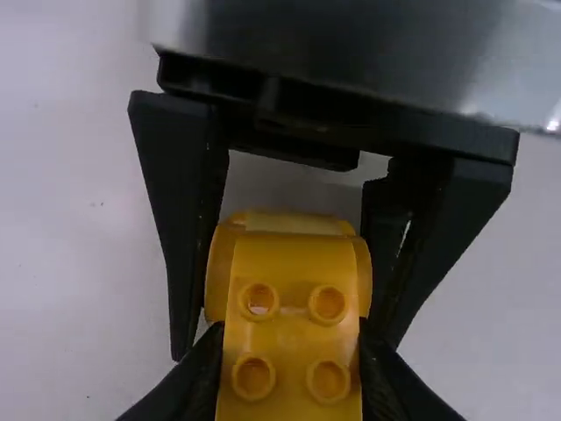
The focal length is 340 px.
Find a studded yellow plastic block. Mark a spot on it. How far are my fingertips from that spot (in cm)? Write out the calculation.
Where the fingertips would meet: at (289, 338), depth: about 9.5 cm
Studded yellow plastic block: at (293, 285), depth: about 8.5 cm
Ahead = object depth - fingertip depth = 8.5 - 9.5 = -1.0 cm
Right of the fingertips: about 0.1 cm
Down from the fingertips: about -1.7 cm
Straight-line distance = sqrt(ahead^2 + right^2 + down^2) = sqrt((-1.0)^2 + 0.1^2 + (-1.7)^2) = 2.0 cm
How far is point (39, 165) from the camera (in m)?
0.151
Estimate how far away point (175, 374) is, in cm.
6.4
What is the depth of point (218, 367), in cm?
7.5
